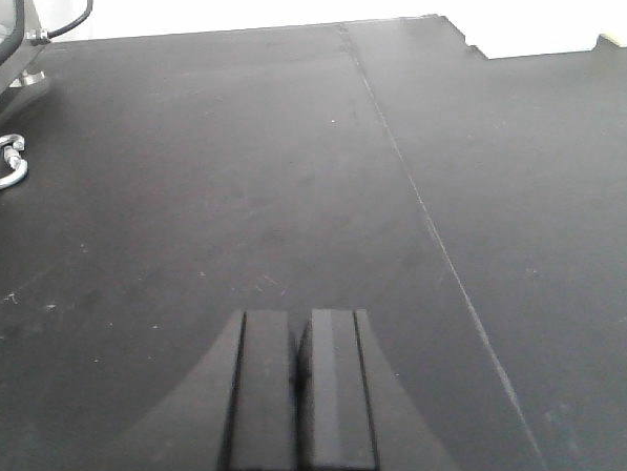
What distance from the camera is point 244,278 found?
33.2 cm

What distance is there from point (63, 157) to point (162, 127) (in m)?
0.096

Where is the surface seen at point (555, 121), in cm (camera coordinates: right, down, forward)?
(22.3, -10.6, 48.4)

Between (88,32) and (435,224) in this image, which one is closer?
(435,224)

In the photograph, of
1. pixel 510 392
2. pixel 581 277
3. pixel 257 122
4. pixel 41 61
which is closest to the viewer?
pixel 510 392

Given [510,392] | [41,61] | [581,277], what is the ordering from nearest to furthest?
[510,392] < [581,277] < [41,61]

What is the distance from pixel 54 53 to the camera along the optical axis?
697 millimetres

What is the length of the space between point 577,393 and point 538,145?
0.833 feet

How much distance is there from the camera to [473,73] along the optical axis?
58.6 cm

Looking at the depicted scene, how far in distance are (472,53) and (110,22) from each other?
1.638 feet

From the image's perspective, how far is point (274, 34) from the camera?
2.398 ft

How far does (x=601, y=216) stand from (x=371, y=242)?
0.164 m

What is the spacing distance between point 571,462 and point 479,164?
9.97 inches

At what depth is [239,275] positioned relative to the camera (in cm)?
33.4

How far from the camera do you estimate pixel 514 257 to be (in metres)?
0.339

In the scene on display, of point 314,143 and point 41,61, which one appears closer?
point 314,143

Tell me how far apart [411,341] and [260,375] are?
0.207 meters

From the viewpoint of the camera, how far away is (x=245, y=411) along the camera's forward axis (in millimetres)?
84

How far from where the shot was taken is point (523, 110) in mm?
504

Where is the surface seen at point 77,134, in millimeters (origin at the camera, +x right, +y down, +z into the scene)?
(-233, -100, 506)

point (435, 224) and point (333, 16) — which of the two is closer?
point (435, 224)

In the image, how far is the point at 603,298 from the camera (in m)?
0.309

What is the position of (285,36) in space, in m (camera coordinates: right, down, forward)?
(-0.040, -0.284, 0.730)
